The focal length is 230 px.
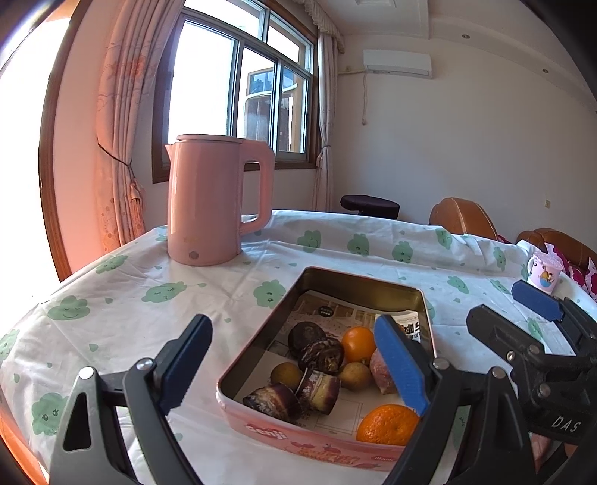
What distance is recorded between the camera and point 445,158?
1896mm

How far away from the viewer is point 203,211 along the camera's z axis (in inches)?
13.42

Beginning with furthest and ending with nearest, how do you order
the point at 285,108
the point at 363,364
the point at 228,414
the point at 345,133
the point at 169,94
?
the point at 345,133 > the point at 285,108 > the point at 169,94 > the point at 363,364 > the point at 228,414

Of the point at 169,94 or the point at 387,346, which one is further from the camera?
the point at 169,94

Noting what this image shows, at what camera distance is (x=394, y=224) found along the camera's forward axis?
1.506 feet

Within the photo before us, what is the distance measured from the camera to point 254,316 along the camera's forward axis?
0.842ft

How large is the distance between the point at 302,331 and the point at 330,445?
118 millimetres

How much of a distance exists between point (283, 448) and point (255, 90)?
6.324 feet

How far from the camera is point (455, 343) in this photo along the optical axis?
0.21 metres

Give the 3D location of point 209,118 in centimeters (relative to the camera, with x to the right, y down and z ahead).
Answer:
(-50.5, -83.5, 114.9)

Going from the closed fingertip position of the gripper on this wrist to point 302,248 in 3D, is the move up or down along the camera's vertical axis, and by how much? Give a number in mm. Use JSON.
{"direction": "up", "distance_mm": 48}

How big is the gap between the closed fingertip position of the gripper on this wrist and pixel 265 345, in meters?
0.09

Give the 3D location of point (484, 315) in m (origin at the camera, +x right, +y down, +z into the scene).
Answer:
(0.105, 0.032, 0.088)

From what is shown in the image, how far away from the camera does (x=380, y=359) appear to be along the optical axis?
158mm

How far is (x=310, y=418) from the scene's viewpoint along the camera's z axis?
0.14 m

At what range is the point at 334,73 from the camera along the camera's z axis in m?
1.88

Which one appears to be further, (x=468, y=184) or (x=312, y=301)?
(x=468, y=184)

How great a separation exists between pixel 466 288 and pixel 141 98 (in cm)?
116.3

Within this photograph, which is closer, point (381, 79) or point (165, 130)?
point (165, 130)

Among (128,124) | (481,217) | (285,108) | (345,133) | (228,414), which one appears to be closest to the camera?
(228,414)

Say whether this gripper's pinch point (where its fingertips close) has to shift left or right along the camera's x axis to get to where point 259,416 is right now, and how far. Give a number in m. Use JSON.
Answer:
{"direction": "left", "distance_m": 0.018}

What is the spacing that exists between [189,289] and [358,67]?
2927 millimetres

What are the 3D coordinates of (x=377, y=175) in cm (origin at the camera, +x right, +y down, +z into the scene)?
(95.6, -89.6, 233.7)

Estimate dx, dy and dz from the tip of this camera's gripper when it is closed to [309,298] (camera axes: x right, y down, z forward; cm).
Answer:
(2.3, 2.0, 15.8)

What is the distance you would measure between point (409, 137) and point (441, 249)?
7.415 feet

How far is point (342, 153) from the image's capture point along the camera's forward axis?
95.46 inches

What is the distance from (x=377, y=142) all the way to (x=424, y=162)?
57.9 centimetres
